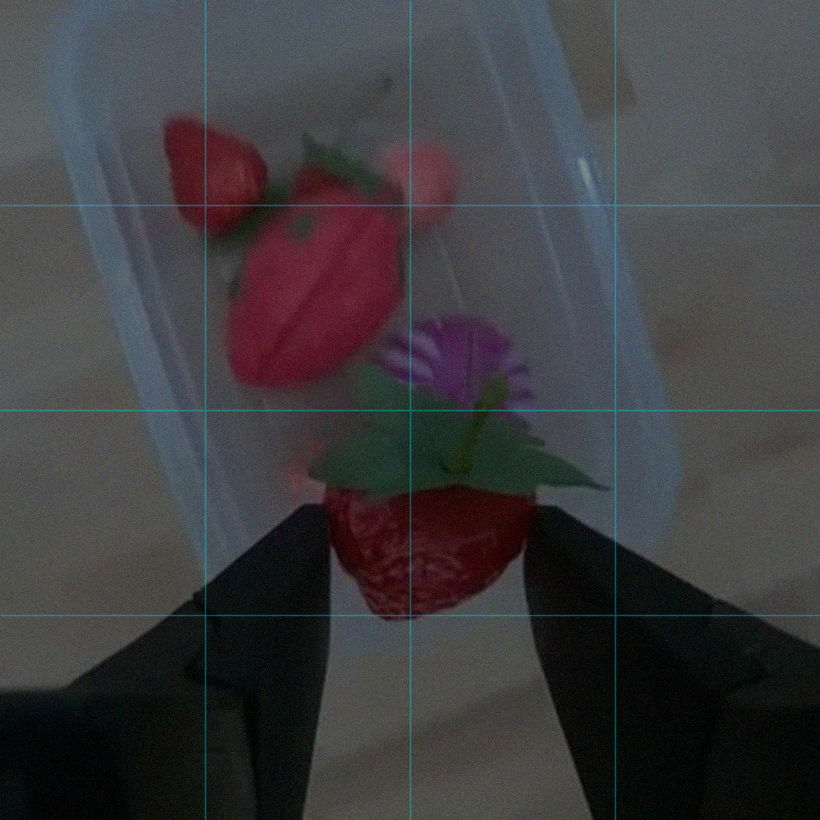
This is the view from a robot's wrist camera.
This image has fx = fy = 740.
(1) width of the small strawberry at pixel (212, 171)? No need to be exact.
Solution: 0.03 m
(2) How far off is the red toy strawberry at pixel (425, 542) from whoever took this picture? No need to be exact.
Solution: 0.10 m
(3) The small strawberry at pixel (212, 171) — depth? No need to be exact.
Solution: 0.23 m
